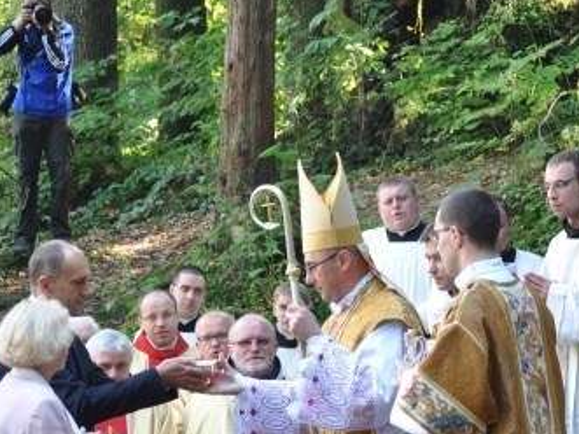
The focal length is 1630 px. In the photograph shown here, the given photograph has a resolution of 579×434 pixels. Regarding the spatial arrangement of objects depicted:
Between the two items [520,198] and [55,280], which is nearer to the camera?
[55,280]

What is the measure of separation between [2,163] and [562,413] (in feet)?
46.2

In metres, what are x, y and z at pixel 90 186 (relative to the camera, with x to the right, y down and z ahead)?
(-2.19, -0.34, 18.00)

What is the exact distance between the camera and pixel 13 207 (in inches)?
675

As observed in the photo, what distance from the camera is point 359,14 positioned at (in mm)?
16303

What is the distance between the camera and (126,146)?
18.2 meters

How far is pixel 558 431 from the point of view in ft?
18.2

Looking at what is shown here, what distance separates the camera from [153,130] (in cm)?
1951

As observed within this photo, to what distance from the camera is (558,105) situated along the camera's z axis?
14439 millimetres

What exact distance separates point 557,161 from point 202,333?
2.04 metres

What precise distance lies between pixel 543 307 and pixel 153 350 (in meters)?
3.68

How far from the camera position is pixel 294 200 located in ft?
43.5

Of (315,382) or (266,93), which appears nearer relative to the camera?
(315,382)

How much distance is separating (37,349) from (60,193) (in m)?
9.13

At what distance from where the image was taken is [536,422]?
540 cm

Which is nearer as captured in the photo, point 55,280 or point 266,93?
point 55,280

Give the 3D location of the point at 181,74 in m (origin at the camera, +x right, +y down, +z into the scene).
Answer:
(-1.24, -1.63, 18.70)

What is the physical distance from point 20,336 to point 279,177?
8.32 metres

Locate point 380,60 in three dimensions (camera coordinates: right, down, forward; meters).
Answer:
(0.90, -1.56, 16.19)

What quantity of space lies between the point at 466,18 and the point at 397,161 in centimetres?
159

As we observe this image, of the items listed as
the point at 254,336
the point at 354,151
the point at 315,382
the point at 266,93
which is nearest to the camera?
the point at 315,382

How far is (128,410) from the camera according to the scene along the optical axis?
574cm

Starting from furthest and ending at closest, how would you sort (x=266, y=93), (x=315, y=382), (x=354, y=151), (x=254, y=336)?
1. (x=354, y=151)
2. (x=266, y=93)
3. (x=254, y=336)
4. (x=315, y=382)
